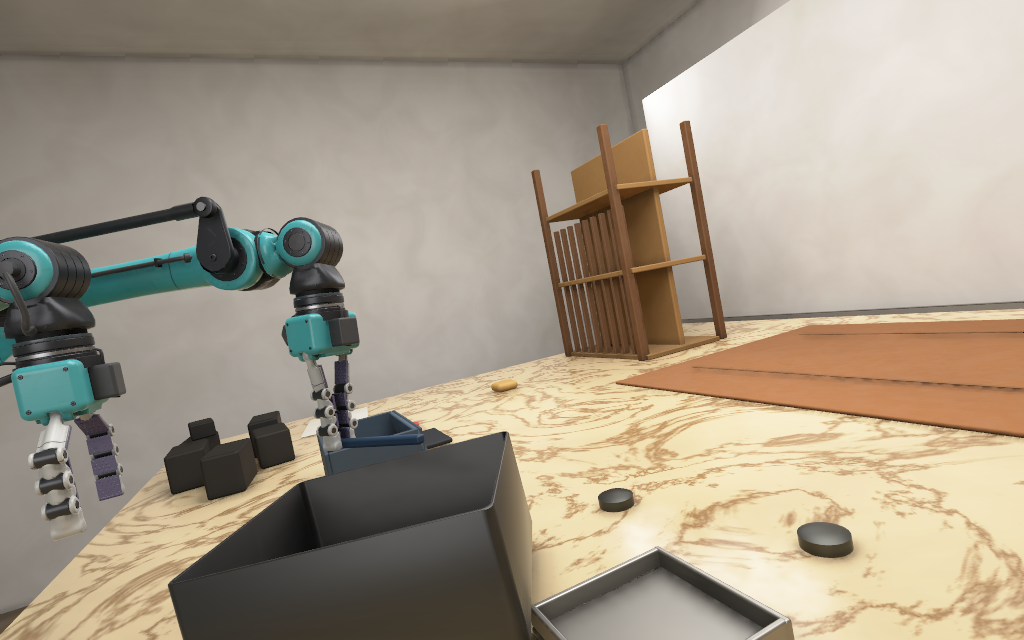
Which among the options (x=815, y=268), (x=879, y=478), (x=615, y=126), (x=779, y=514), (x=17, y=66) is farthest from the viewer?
(x=615, y=126)

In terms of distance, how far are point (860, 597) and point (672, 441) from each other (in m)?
0.559

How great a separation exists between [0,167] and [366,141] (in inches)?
73.50

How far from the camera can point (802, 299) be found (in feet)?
8.399

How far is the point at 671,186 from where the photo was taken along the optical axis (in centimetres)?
223.1

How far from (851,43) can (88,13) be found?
137.26 inches

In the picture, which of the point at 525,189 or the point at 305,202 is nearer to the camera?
the point at 305,202

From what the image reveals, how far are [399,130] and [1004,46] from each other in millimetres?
3006

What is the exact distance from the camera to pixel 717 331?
7.480ft

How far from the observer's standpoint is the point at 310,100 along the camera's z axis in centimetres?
324.9

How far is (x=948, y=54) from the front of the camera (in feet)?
6.106

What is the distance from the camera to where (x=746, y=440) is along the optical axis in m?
0.993

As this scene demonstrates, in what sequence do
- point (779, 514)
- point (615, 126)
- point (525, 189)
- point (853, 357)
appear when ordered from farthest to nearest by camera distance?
point (615, 126) > point (525, 189) > point (853, 357) > point (779, 514)

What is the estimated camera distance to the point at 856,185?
2.229 meters

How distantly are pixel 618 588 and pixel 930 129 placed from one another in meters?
2.259

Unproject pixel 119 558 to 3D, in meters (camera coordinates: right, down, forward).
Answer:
(-0.768, 0.467, 1.003)

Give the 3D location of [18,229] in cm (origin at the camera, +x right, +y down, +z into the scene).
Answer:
(-254.8, -46.7, 264.8)

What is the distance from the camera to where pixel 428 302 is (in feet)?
11.515

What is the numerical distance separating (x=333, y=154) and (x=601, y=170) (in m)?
1.817

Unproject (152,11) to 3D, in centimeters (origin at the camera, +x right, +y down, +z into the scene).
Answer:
(-178.1, -152.8, 254.0)

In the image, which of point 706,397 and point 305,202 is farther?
point 305,202

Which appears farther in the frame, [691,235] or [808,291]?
[691,235]

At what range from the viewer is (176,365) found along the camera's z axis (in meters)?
2.906
